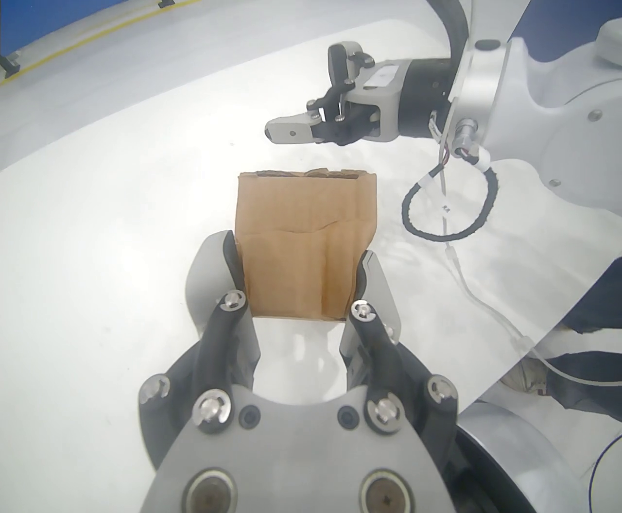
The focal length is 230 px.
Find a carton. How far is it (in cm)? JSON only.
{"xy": [304, 247], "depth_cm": 11.9}
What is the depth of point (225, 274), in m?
0.100
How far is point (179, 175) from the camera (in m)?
0.318
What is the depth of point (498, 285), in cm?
25.0
